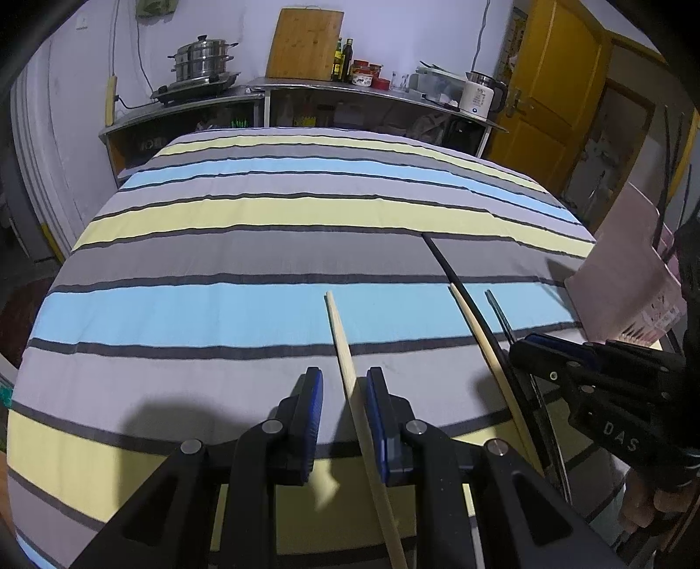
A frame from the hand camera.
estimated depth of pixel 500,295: 7.2 inches
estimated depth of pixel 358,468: 4.1 inches
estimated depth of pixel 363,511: 3.6 inches
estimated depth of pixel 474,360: 5.7 inches
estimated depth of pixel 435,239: 8.4 inches
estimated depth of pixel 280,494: 3.6 inches
